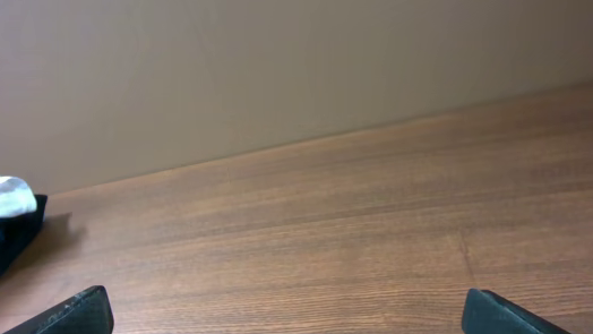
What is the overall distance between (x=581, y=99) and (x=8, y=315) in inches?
31.57

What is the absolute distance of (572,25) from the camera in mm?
505

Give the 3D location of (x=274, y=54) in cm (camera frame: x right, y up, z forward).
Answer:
(-3.4, 17.4, 57.1)

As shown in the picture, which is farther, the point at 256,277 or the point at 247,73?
the point at 247,73

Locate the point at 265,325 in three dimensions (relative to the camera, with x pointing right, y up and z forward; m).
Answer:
(-0.027, -0.140, 0.322)

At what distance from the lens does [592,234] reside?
311 mm

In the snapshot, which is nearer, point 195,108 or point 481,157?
point 481,157

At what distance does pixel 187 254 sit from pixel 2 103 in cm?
52.3

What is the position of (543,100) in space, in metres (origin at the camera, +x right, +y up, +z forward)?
(0.364, 0.098, 0.538)

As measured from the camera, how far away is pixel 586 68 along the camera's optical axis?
533mm

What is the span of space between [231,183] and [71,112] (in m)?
0.348

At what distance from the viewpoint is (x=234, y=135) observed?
65.6 cm

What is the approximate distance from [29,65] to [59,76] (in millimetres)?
51

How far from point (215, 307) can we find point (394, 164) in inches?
11.38

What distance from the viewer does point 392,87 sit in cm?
57.8

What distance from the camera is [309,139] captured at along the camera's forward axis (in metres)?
0.643

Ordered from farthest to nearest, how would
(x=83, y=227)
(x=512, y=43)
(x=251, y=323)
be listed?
(x=83, y=227)
(x=512, y=43)
(x=251, y=323)

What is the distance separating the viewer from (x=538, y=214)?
13.71 inches

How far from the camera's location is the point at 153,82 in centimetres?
61.8

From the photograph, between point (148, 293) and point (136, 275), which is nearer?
point (148, 293)

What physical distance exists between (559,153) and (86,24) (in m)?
0.687

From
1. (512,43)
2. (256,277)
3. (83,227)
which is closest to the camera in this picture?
(256,277)

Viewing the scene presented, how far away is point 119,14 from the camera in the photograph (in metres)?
0.562
